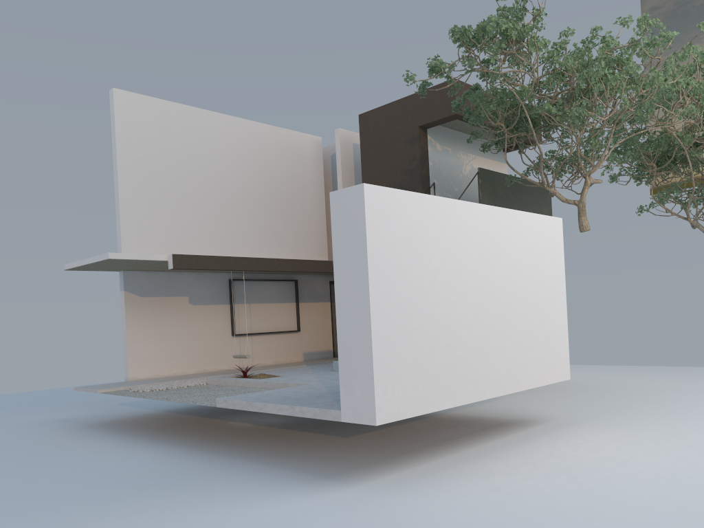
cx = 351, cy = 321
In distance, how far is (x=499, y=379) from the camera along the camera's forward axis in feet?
24.6

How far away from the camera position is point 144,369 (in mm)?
12239

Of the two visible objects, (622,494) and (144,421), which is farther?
(144,421)

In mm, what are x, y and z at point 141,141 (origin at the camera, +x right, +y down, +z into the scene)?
(-4289, -3652, 12354)

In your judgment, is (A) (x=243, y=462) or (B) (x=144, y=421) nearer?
(A) (x=243, y=462)

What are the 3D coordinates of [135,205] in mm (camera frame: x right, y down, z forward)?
(-4356, -2326, 12228)

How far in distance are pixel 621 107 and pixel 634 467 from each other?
6648 mm

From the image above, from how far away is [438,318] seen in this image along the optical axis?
6.66 metres

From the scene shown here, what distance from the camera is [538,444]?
24.9 feet

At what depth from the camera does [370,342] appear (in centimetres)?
590

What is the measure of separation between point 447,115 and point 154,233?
6528mm

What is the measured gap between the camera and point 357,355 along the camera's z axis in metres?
6.04

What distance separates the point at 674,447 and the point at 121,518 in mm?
6063

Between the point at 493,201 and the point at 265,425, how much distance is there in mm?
6868

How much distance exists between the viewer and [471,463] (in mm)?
6834

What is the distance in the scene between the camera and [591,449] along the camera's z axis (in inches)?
282

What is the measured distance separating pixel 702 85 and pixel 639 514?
11081 mm

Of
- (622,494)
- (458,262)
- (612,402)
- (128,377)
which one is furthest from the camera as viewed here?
(128,377)

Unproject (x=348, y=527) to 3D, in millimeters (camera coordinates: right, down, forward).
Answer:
(-25, 1674, 4926)

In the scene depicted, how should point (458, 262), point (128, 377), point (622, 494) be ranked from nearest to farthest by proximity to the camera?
point (622, 494), point (458, 262), point (128, 377)

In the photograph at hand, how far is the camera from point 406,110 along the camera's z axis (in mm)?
13309

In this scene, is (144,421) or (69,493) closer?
(69,493)

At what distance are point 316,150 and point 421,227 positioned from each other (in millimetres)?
10037
